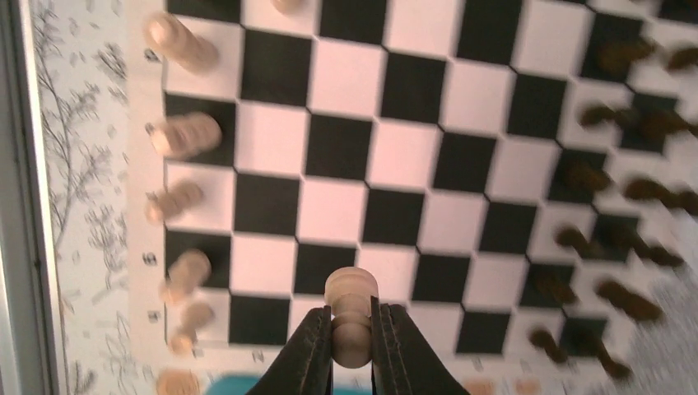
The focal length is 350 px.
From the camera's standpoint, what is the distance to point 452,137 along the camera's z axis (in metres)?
0.202

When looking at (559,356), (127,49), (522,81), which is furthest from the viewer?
(559,356)

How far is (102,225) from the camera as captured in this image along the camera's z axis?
0.196m

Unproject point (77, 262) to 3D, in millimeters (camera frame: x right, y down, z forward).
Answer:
(-156, 35, 200)

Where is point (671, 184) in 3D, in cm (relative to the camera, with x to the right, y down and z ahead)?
(20.6, -1.0, 22.4)

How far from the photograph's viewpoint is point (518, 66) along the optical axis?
0.642ft

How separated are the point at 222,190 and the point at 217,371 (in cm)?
11.9

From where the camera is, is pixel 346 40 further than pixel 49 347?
No

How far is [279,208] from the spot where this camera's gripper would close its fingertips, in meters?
0.119

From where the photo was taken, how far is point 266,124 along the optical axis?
19.0 cm

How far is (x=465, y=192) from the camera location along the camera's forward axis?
8.30 inches

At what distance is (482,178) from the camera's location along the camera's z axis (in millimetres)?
210

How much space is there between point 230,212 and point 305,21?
11.0cm

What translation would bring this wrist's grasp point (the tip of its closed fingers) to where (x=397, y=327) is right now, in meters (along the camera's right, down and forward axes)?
(0.008, -0.006, -0.018)

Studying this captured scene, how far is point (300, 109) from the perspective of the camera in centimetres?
19.0

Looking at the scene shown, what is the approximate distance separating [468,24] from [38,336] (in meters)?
0.307

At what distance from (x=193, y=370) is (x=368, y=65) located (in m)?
0.214

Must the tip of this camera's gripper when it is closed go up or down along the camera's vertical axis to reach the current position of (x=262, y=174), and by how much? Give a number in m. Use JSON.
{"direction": "up", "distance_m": 0.048}

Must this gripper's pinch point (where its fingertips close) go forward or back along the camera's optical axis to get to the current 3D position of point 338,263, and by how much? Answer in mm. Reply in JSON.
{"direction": "forward", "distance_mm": 119}

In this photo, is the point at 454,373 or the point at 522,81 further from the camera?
the point at 454,373

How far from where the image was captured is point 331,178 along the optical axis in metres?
0.201

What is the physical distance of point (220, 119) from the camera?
0.613 ft

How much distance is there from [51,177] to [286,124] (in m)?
0.129

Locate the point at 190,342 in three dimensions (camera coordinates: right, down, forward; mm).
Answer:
(-84, 75, 184)

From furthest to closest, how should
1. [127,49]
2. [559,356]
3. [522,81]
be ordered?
[559,356], [522,81], [127,49]

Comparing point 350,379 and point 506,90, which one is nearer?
point 506,90

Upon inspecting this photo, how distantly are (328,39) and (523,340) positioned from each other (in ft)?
0.756
